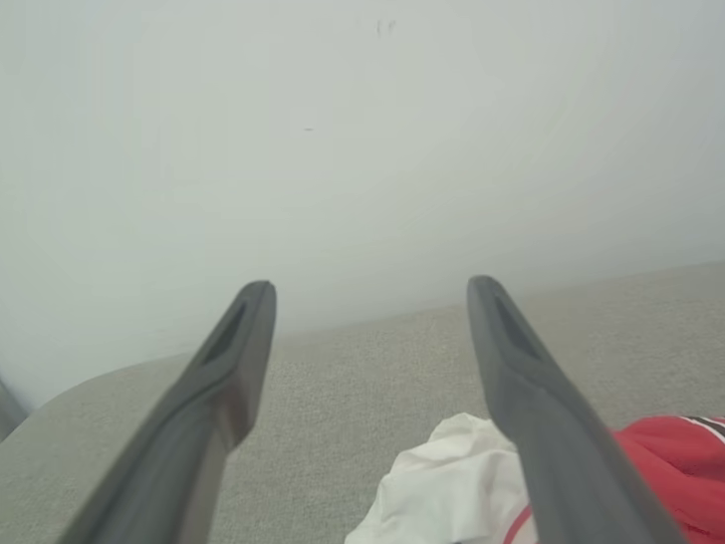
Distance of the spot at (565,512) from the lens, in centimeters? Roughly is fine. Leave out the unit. 6
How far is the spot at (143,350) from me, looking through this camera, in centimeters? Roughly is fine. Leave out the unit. 70
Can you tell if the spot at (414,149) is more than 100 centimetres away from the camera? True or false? false
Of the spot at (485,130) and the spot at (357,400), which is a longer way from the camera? spot at (485,130)
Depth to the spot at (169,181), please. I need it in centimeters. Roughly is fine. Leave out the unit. 60
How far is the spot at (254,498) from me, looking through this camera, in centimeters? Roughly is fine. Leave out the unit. 29
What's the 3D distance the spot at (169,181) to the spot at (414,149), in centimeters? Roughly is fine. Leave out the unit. 30
